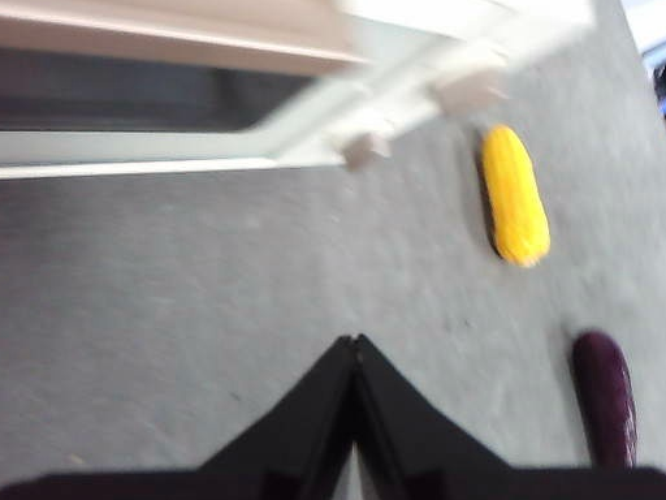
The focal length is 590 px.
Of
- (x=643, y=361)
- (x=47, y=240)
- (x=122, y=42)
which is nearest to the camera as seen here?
(x=122, y=42)

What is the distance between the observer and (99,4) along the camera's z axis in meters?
0.124

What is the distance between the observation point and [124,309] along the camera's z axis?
1.003 feet

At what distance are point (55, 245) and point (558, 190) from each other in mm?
498

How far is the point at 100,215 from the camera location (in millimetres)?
310

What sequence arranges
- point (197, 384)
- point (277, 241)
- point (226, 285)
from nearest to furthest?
1. point (197, 384)
2. point (226, 285)
3. point (277, 241)

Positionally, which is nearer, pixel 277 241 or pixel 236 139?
pixel 236 139

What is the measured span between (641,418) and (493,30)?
50.8cm

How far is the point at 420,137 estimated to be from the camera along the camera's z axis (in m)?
0.494

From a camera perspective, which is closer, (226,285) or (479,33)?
(479,33)

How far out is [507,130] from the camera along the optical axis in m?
0.531

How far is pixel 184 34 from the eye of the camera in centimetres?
13.5

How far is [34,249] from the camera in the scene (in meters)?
0.286

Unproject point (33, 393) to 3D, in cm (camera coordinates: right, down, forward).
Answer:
(-13.4, 6.4, 27.1)

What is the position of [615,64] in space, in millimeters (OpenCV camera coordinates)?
(399, -262, 818)

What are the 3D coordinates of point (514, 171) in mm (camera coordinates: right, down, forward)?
(158, -69, 509)

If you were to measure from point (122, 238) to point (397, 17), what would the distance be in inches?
7.40

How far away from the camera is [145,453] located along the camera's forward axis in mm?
294

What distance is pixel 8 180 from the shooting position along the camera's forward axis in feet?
0.941

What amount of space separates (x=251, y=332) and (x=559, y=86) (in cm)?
52.2

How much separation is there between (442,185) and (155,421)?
30.1 cm

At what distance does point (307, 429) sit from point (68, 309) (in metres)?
0.234

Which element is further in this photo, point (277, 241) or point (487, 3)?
point (277, 241)
